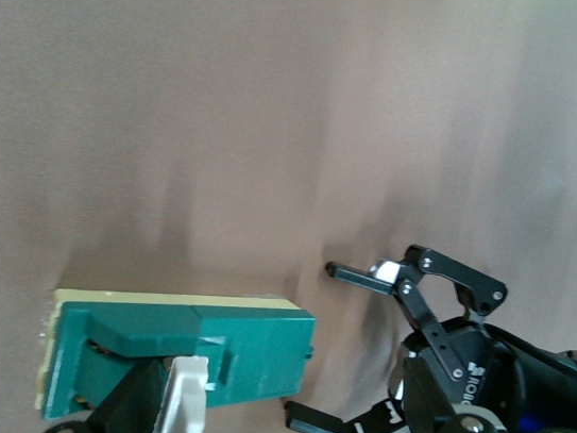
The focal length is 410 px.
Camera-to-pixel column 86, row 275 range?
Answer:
approx. 174 mm
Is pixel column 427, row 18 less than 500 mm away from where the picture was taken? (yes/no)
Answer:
yes
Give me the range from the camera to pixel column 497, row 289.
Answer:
approx. 224 mm
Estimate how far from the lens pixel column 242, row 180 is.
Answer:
approx. 206 mm
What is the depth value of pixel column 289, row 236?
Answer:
approx. 228 mm
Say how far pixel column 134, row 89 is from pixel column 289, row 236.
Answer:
approx. 106 mm
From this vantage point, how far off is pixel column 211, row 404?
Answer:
approx. 174 mm
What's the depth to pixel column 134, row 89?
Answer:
approx. 172 mm
